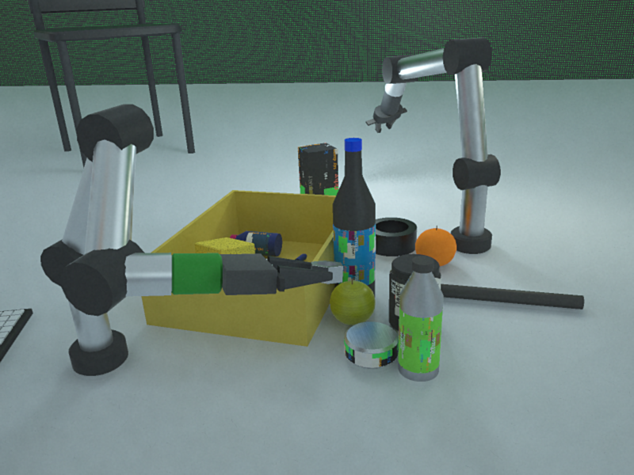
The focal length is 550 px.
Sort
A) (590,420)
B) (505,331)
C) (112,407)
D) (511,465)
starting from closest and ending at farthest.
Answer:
(511,465) → (590,420) → (112,407) → (505,331)

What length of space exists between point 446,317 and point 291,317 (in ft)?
0.915

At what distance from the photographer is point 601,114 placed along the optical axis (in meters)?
2.447

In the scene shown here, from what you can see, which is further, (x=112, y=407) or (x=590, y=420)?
(x=112, y=407)

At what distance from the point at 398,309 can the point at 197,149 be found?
146.5cm

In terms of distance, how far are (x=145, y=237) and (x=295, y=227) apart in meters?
0.383

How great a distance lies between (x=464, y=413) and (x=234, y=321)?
0.391 metres

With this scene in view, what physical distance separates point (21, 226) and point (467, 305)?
1162 mm

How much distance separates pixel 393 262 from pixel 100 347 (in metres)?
0.482

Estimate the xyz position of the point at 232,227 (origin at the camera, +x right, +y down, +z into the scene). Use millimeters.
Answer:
(-197, -23, 1272)

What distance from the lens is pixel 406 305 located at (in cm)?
76.1

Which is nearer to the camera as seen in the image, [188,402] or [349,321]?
[188,402]

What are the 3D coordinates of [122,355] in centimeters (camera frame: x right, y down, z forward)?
(-30.6, 18.7, 86.0)

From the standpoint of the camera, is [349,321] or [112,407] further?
[349,321]

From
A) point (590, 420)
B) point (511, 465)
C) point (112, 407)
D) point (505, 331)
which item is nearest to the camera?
point (511, 465)

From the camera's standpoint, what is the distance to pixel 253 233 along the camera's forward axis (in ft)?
3.934

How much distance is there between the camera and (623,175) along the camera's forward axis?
1.640 meters

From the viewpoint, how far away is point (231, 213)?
4.126 feet

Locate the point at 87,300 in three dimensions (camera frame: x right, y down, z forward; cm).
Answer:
(-24.8, 6.8, 59.0)

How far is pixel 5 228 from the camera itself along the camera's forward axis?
56.60 inches

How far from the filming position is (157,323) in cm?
96.4

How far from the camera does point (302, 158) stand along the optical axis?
1252 mm

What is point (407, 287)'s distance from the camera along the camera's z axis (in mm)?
763
